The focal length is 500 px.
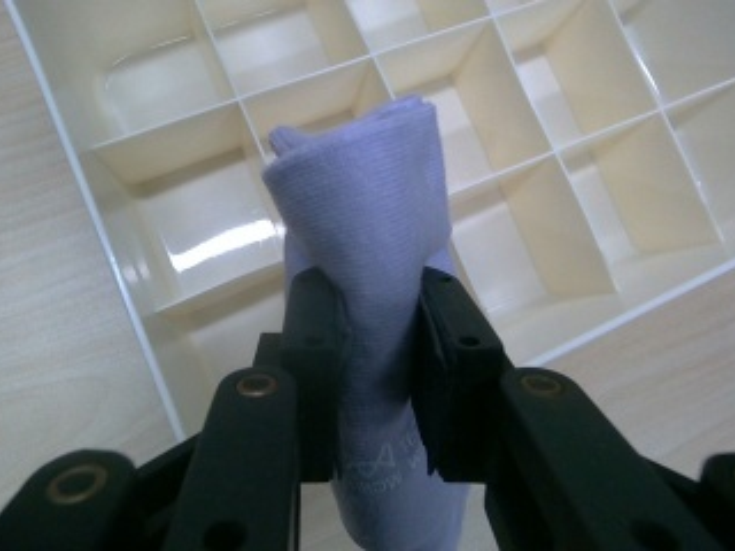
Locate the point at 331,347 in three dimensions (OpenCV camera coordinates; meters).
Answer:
(-0.005, 0.011, 0.074)

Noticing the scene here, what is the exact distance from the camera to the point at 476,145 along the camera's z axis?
25.9cm

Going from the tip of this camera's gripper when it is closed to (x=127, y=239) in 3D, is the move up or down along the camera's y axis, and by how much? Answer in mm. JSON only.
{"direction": "up", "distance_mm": 19}

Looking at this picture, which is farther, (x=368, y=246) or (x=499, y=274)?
(x=499, y=274)

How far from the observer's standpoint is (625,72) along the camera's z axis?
0.786ft

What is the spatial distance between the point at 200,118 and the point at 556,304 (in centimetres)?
17.6

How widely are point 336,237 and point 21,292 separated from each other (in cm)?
18.1

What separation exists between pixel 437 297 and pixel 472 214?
170mm

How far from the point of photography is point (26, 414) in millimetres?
194

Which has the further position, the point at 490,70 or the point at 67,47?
the point at 490,70

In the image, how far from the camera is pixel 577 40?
257 mm

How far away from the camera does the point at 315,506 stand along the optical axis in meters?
0.220

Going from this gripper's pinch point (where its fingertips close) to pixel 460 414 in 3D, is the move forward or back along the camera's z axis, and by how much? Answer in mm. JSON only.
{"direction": "back", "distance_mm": 35}

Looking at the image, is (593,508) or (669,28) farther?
(669,28)

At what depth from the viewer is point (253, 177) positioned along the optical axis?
0.749ft

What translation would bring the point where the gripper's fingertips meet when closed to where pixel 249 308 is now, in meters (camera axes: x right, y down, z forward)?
(-0.054, 0.009, 0.108)

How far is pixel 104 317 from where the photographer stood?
0.206 meters

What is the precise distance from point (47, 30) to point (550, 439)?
0.210 meters

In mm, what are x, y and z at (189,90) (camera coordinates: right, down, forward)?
(-83, -87, 225)

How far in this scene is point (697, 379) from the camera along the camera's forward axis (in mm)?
277

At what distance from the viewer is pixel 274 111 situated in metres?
0.208

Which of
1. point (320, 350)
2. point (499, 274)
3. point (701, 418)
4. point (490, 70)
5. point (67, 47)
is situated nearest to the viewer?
point (320, 350)

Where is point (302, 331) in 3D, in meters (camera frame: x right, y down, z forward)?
(-0.010, 0.009, 0.077)

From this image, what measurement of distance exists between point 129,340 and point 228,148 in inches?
3.80

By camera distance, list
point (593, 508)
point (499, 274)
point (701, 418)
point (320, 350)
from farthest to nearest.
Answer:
point (701, 418), point (499, 274), point (320, 350), point (593, 508)

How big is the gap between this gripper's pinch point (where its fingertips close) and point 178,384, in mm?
81
